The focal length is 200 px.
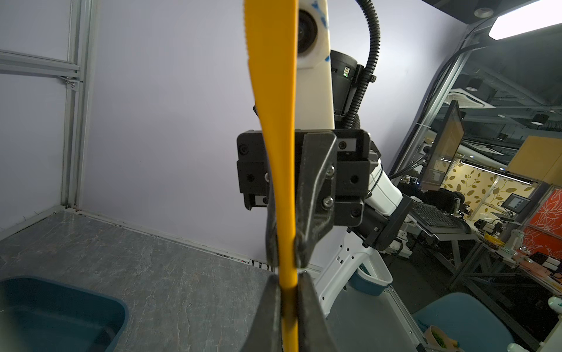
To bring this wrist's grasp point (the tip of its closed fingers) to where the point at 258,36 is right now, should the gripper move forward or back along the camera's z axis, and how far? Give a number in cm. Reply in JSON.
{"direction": "back", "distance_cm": 4.4}

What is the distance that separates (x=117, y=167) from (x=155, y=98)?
0.253 meters

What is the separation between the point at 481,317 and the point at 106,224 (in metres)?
1.800

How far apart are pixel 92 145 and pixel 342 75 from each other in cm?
78.5

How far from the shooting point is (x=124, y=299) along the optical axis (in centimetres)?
46.7

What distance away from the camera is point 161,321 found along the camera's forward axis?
0.455m

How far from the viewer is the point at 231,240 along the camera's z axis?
0.740 m

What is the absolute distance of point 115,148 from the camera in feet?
2.053

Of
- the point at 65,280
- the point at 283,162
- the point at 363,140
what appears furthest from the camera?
the point at 65,280

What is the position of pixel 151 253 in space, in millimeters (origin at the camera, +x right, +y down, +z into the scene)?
(-405, 227, 599)

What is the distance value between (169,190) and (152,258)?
20.2 cm

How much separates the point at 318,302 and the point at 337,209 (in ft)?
0.274

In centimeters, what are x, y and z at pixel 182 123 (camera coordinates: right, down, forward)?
(-32.1, -14.4, 61.9)

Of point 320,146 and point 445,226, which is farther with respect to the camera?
point 445,226

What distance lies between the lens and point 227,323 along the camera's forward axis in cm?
50.5

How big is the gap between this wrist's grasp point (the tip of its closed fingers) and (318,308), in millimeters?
29

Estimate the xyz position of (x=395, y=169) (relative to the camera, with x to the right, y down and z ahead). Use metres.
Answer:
(0.388, -0.012, 0.695)

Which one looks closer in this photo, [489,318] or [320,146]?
[320,146]

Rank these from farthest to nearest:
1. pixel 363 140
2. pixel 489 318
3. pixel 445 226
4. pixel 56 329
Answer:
1. pixel 489 318
2. pixel 445 226
3. pixel 56 329
4. pixel 363 140

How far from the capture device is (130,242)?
0.601 m

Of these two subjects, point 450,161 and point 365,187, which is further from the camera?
point 450,161

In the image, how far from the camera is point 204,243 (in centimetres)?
73.3

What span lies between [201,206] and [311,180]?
0.682 m

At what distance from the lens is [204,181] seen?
0.673m

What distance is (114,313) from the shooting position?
0.401 metres

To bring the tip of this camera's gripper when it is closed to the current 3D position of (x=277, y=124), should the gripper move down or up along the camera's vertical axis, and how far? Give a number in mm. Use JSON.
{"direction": "up", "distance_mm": 64}

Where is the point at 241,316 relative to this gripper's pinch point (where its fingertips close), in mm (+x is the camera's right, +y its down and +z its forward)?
(-117, 311, 440)
